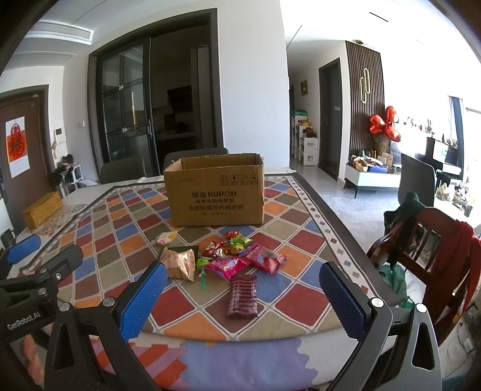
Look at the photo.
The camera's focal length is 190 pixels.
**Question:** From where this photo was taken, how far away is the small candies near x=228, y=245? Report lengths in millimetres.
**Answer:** 382 millimetres

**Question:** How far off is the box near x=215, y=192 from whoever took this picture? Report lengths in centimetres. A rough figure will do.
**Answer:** 42 centimetres

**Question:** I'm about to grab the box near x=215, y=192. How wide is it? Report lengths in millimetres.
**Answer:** 229 millimetres

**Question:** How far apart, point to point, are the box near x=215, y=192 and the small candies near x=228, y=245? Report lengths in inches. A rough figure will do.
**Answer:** 5 inches

